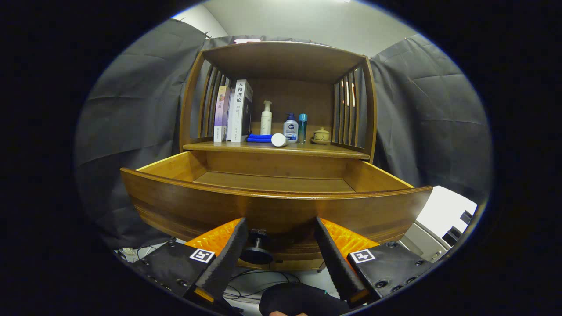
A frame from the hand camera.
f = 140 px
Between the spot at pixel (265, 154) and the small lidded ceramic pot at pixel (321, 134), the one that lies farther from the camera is the small lidded ceramic pot at pixel (321, 134).
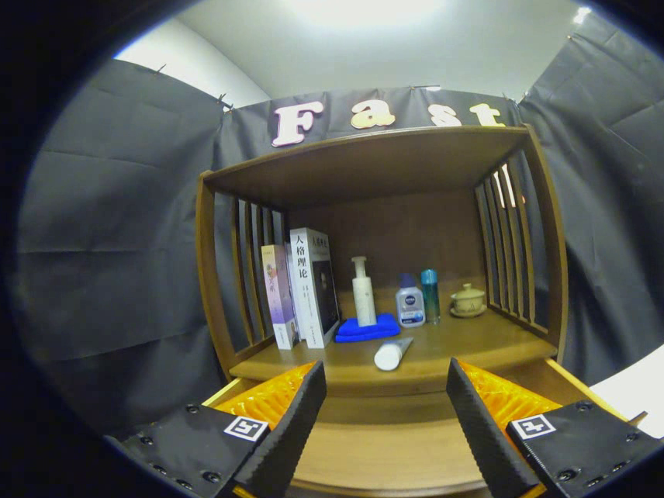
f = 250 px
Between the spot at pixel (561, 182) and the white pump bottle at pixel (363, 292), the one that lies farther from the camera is the spot at pixel (561, 182).
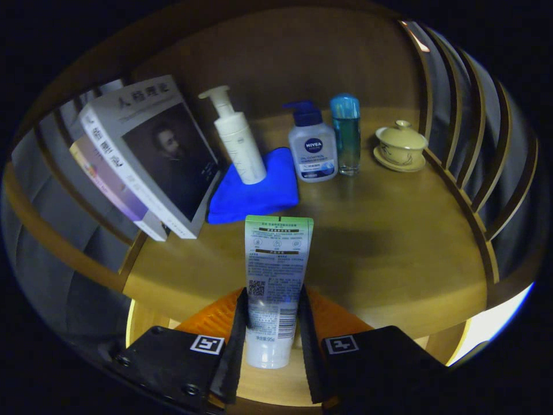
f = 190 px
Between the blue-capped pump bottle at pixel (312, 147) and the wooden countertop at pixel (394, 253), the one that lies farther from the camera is the blue-capped pump bottle.
